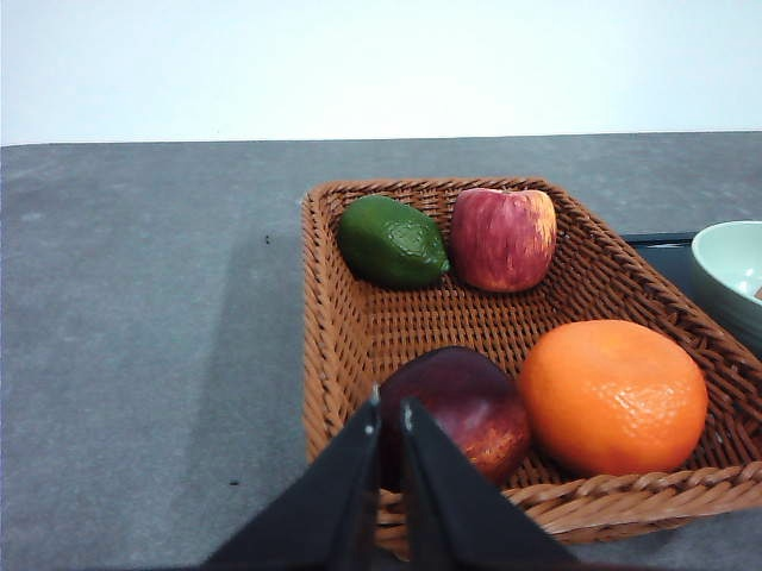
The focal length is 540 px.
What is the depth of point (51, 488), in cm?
24.8
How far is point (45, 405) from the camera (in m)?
0.292
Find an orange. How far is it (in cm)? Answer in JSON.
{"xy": [612, 391], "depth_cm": 21.5}
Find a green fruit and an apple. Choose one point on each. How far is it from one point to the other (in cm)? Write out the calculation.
Green fruit: at (389, 243), depth ≈ 35.2 cm
Apple: at (501, 231), depth ≈ 33.8 cm
Offset across the image ≈ 7.0 cm
Depth offset = 35.2 - 33.8 = 1.4 cm
Straight-line distance = sqrt(offset across the image^2 + depth offset^2) = sqrt(7.0^2 + 1.4^2) = 7.1 cm
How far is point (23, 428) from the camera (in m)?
0.277
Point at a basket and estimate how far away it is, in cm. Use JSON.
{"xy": [363, 327], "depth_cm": 33.4}
